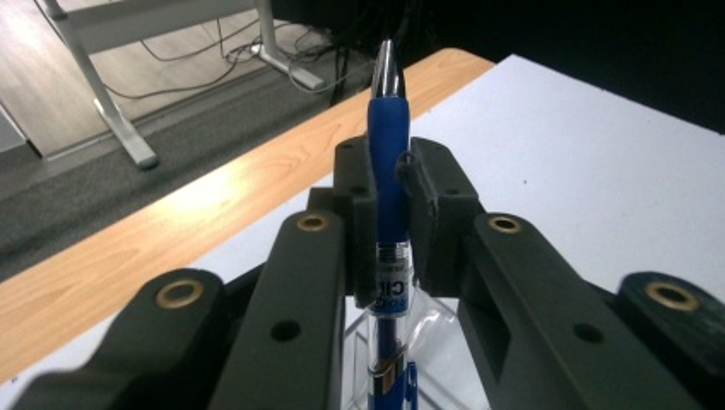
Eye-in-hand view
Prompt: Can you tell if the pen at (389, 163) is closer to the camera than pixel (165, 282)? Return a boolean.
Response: False

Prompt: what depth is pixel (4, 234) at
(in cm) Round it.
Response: 105

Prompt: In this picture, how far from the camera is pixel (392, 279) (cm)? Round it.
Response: 11

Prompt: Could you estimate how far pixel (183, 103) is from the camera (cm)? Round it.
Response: 153

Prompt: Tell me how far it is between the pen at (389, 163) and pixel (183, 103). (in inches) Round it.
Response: 65

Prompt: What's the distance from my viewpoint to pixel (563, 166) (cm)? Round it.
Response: 36

